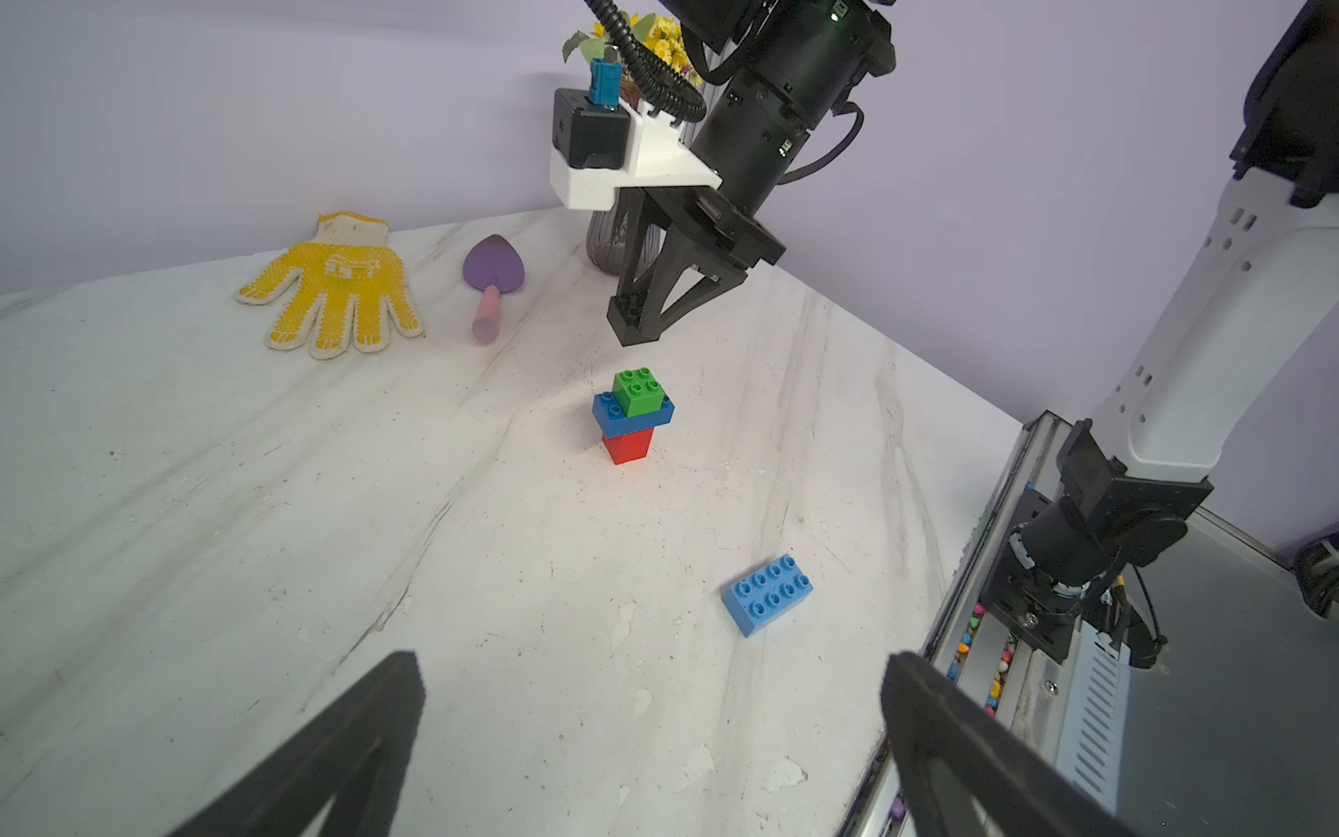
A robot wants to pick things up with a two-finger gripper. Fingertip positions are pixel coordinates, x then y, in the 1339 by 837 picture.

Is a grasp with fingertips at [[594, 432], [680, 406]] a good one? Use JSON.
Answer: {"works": true}

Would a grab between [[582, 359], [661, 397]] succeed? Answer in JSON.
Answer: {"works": false, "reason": "slips"}

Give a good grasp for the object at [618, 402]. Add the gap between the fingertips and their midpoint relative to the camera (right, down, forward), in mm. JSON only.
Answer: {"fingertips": [[589, 398], [677, 425]], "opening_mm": 78, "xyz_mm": [-23, 0, 406]}

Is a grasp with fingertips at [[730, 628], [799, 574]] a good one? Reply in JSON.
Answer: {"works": true}

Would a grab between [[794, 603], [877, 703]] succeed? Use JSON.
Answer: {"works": false, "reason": "finger_hits_object"}

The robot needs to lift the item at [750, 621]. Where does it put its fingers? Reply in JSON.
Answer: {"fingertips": [[745, 567], [789, 632]]}

